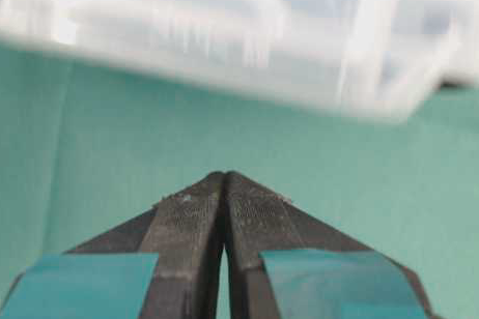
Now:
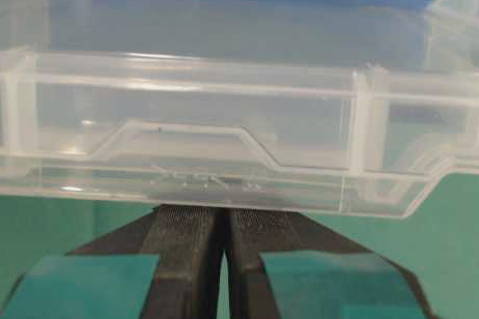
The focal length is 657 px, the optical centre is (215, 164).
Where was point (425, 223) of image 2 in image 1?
[394, 200]
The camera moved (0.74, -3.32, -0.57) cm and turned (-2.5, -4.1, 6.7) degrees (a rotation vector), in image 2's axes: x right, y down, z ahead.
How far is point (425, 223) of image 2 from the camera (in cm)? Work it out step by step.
In image 1: (394, 200)
Lens distortion: small
With the camera's turn undone = (394, 200) rotated by (2.5, 4.1, -6.7) degrees = (447, 147)
Shift in y = 147 − 223 = -76 px
Pixels from centre = 147 − 164 = -17 px
Depth = (focal length × move down − pixels from centre × move ahead) / shift = (657 × (-3.32) − (-17) × (-0.57)) / (-76) = (-2181.24 − 9.69) / (-76) = -2190.93 / (-76) = 28.8 cm
